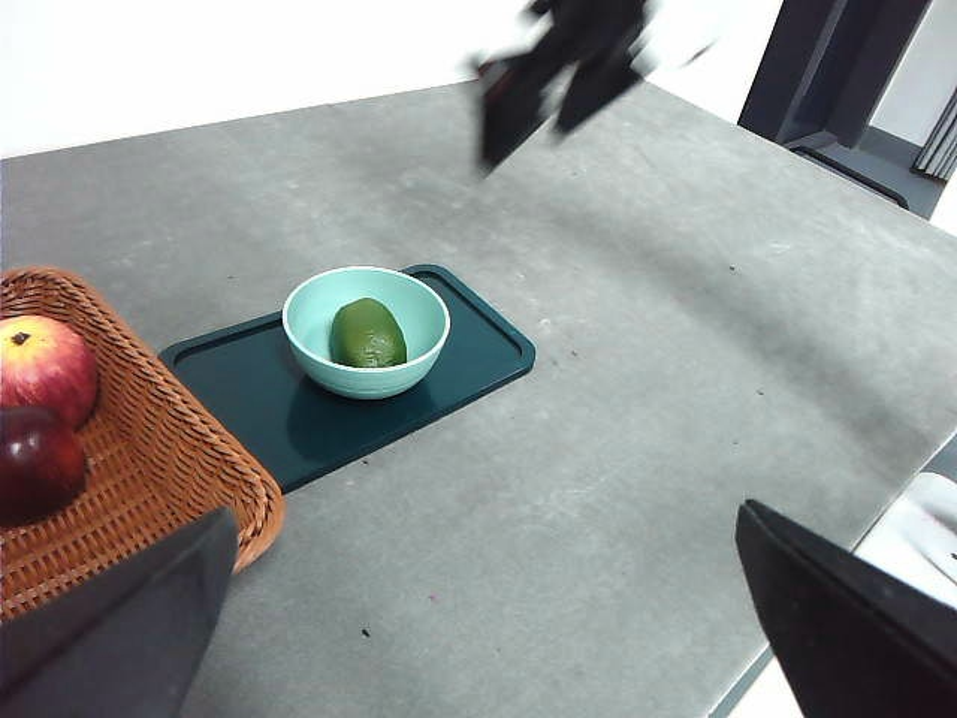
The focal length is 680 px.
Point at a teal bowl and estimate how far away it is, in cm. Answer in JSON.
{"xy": [420, 313], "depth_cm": 54.4}
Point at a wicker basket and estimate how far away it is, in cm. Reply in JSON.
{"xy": [165, 462], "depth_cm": 42.0}
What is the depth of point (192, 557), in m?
0.105
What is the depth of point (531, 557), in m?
0.439
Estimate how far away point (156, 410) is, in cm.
42.0
